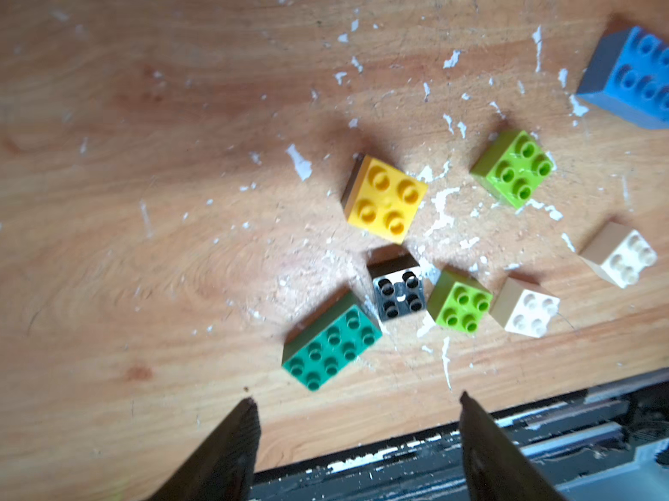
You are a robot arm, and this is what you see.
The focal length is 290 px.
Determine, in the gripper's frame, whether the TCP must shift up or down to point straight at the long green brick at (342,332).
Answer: down
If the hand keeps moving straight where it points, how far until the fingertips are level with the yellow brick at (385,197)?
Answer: 7.7 cm
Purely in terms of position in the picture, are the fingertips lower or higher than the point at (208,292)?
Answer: lower
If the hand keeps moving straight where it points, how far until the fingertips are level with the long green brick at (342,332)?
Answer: 8.4 cm
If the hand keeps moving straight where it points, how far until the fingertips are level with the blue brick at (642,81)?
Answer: 12.4 cm
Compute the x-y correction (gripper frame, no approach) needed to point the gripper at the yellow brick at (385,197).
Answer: 1.5 cm right, then 4.5 cm up
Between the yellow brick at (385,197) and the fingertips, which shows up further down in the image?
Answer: the fingertips
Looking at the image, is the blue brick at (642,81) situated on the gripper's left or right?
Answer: right
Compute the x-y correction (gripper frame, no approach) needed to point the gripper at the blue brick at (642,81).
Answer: 16.4 cm right, then 9.4 cm up
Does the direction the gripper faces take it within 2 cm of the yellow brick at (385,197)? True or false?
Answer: false
